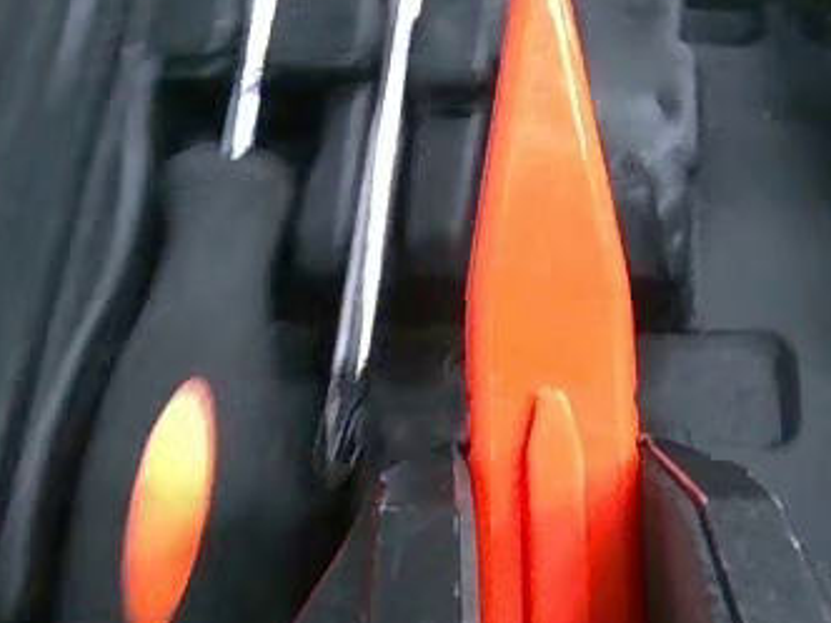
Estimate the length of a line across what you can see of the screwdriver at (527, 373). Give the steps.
Actual size ≈ 1.6 cm
Endpoints: (465, 376), (633, 370)
Size in the image = √((633 - 465)² + (376 - 370)²) = 168 px
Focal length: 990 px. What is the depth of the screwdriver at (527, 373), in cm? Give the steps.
Distance from the camera = focal length · actual size / size in the image = 990 · 1.6 / 168 = 9.4 cm
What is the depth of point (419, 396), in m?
0.126
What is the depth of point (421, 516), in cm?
8.1
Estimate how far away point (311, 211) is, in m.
0.135
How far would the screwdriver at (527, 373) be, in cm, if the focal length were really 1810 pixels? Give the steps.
Distance from the camera = focal length · actual size / size in the image = 1810 · 1.6 / 168 = 17.2 cm
